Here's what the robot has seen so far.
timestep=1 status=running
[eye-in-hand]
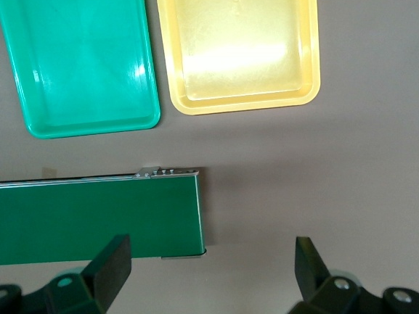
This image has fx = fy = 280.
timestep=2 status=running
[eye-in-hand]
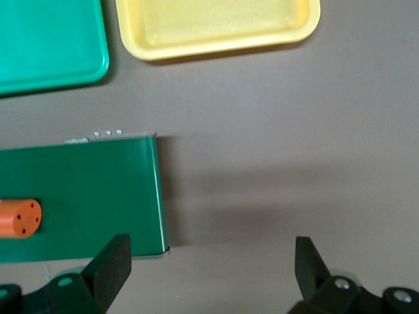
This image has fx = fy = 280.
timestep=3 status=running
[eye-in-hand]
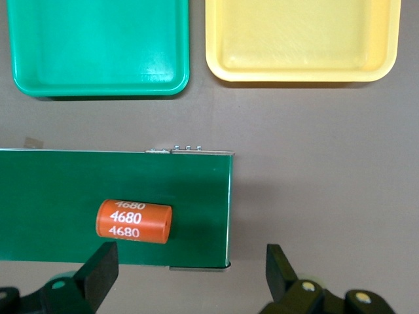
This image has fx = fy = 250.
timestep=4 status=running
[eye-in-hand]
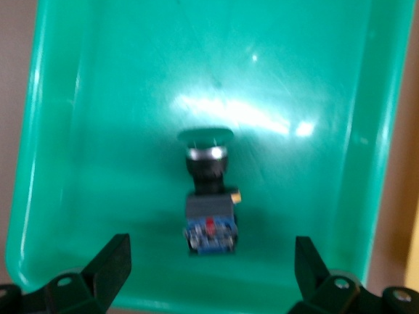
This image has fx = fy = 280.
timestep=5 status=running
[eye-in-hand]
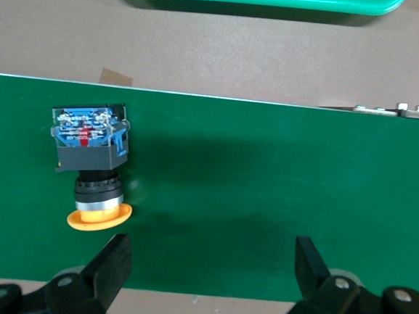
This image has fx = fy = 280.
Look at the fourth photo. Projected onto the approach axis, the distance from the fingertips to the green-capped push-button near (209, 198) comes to 0.031 m.
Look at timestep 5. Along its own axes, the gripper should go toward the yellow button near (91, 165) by 0.077 m to the left and 0.044 m up.
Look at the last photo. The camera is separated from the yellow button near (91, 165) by 0.172 m.
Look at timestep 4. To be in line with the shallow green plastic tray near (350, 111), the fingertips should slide 0.101 m to the right.
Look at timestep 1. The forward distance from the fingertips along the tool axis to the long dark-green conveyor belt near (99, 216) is 0.324 m.
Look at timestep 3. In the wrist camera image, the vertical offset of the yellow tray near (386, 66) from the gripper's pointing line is 0.165 m up.
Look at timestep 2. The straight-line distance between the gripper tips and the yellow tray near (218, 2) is 0.340 m.
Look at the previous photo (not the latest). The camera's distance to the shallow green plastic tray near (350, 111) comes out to 0.216 m.
